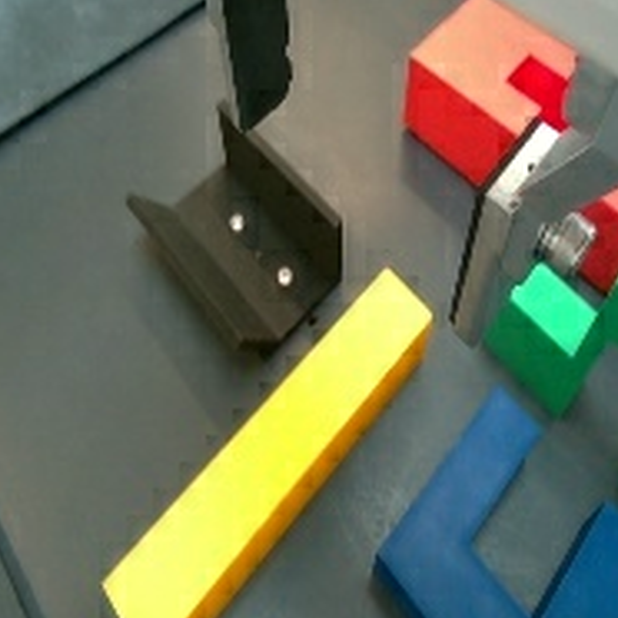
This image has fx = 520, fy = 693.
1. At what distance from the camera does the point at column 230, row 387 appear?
32.8 cm
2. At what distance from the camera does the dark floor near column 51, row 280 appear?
36.7 cm
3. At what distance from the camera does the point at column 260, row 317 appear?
34.0 cm
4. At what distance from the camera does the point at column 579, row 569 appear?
24.6 cm
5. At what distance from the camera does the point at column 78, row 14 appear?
44.4 cm
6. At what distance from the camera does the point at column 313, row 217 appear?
33.0 cm
